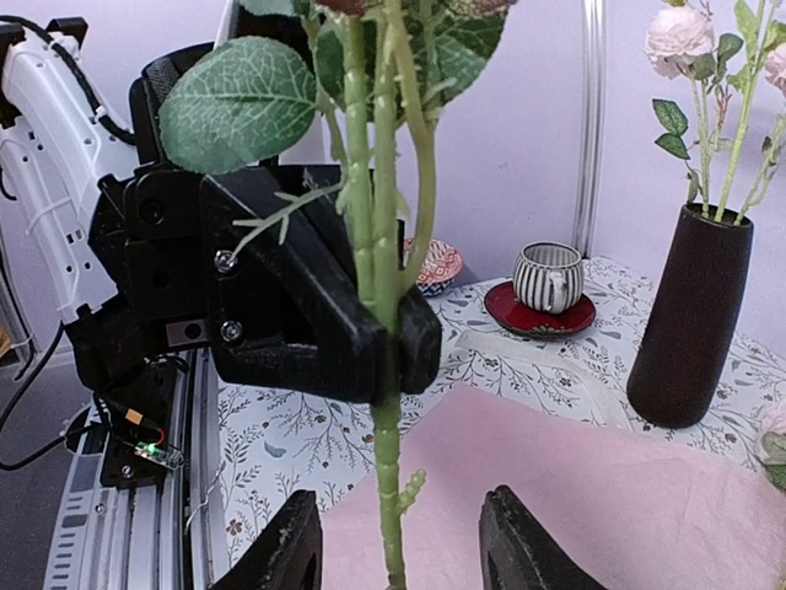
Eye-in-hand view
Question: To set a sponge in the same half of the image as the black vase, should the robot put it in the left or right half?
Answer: Right.

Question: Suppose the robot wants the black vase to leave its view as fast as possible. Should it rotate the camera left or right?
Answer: Left.

